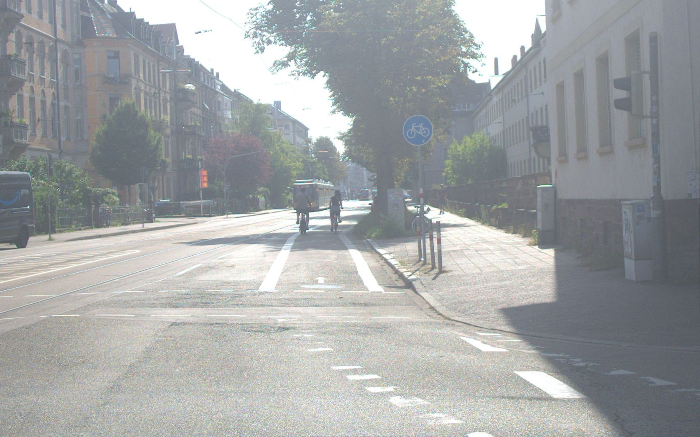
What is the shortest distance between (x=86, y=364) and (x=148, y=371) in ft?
2.40

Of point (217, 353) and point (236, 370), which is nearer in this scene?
point (236, 370)

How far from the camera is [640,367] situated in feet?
34.8

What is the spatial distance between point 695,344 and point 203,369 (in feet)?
15.7

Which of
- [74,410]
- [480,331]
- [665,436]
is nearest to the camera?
[665,436]

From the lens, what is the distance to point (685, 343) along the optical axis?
12174 millimetres

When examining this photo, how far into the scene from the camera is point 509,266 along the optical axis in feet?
70.8

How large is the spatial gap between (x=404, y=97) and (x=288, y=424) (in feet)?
125

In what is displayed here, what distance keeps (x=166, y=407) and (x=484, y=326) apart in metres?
6.34

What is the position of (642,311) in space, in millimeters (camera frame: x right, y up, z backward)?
(3383, -1117, -14358)

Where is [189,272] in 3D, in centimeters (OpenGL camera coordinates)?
(-314, -115, -2483)

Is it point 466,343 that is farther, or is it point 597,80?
point 597,80

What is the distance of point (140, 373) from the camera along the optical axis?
10508 mm

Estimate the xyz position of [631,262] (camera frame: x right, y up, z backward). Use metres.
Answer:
(4.20, -0.71, -18.48)

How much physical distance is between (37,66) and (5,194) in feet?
109

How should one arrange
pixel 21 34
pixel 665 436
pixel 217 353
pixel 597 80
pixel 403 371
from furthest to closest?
pixel 21 34
pixel 597 80
pixel 217 353
pixel 403 371
pixel 665 436

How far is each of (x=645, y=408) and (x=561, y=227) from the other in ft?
63.7

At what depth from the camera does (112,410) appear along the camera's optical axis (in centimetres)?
860

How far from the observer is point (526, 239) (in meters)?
30.4

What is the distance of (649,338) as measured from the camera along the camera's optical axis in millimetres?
12622

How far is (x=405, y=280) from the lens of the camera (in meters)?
22.2

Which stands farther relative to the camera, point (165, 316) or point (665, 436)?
point (165, 316)

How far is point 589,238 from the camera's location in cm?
2262
